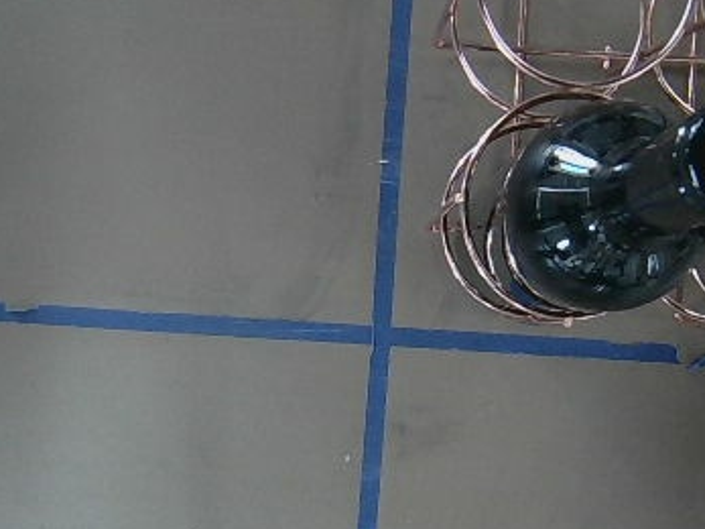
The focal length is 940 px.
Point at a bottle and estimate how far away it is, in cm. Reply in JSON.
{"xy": [616, 196], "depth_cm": 27.9}
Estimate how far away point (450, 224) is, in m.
0.476
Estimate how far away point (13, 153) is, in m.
0.465
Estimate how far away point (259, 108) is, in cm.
46.7
